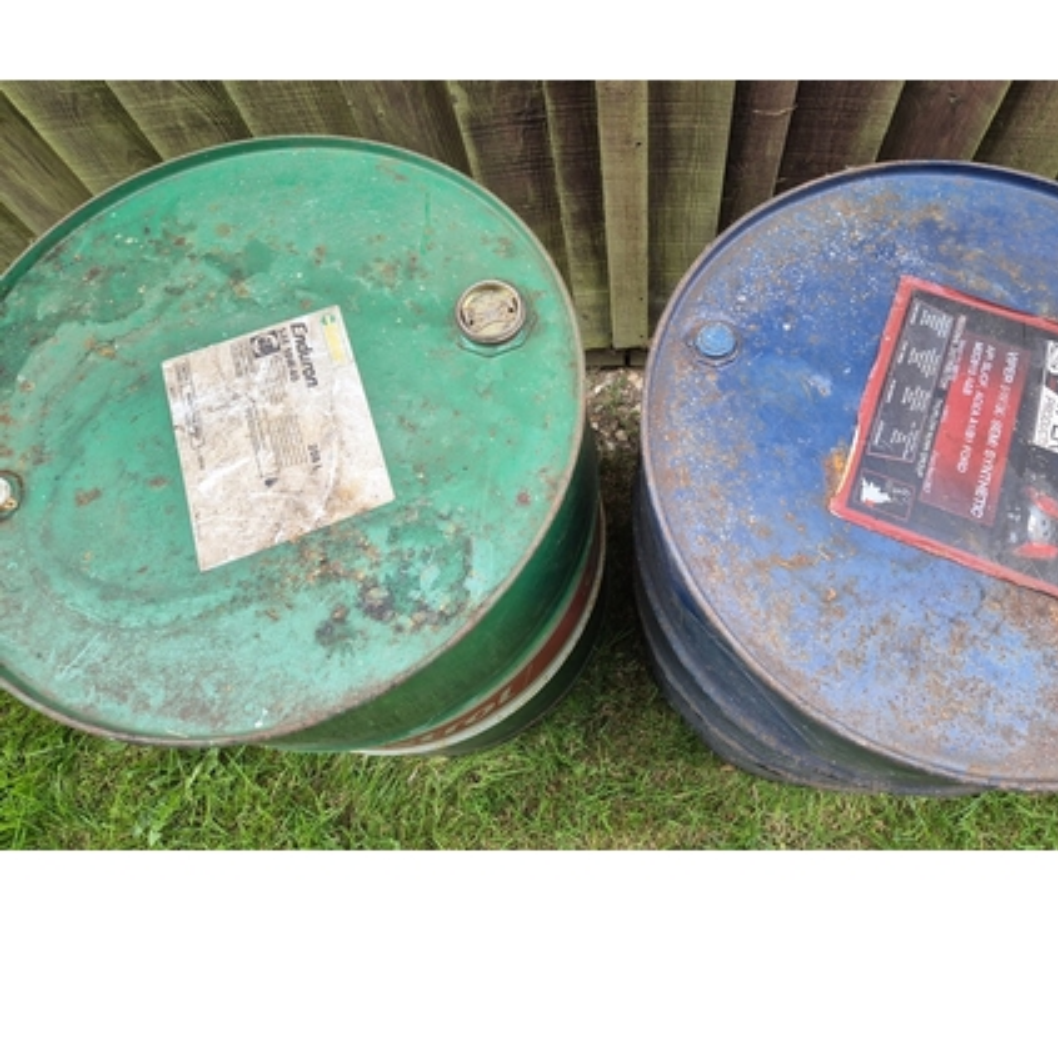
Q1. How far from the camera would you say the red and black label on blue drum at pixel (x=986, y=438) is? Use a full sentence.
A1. The depth of the red and black label on blue drum at pixel (x=986, y=438) is 94 cm.

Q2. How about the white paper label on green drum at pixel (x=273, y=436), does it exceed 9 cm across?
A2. Yes.

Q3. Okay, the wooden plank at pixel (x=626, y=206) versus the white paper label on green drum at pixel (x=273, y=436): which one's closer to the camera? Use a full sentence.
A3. In the comparison between the wooden plank at pixel (x=626, y=206) and the white paper label on green drum at pixel (x=273, y=436), the closer to the camera is the white paper label on green drum.

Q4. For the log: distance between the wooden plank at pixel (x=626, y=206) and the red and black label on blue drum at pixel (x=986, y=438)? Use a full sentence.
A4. The 3D distance between the wooden plank at pixel (x=626, y=206) and the red and black label on blue drum at pixel (x=986, y=438) comes to 69 cm.

